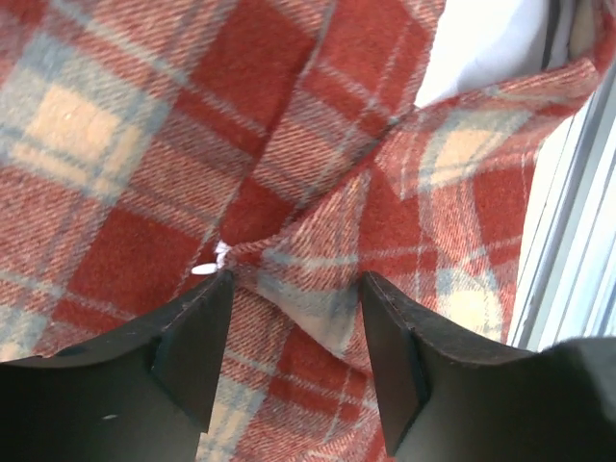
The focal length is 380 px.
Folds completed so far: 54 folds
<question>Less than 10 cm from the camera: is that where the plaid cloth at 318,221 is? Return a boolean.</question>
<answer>False</answer>
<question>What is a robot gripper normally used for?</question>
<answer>Grasping and holding objects.</answer>
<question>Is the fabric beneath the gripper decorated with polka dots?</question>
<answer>No, the fabric has a plaid pattern rather than polka dots.</answer>
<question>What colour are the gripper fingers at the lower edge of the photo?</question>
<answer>The gripper fingers are black.</answer>
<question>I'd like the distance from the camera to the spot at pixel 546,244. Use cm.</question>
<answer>25.1</answer>
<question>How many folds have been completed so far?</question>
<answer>A total of 54 folds have been completed so far.</answer>
